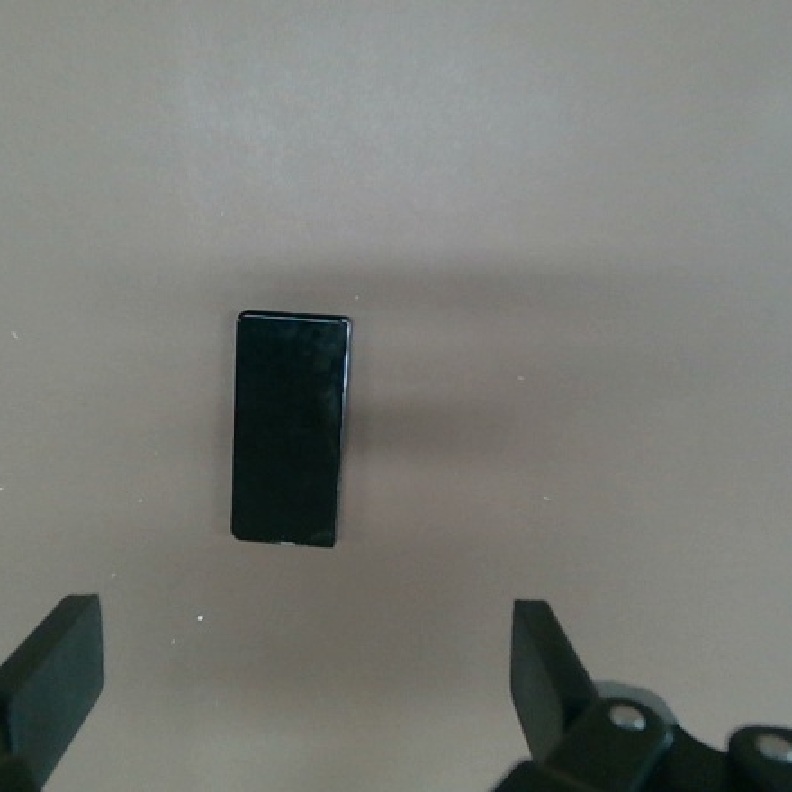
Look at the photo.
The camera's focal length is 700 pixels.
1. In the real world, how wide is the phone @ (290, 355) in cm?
Around 7.1 centimetres.
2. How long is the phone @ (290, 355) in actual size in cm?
Around 15.6 centimetres.
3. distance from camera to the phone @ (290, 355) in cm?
Around 44.2 centimetres.
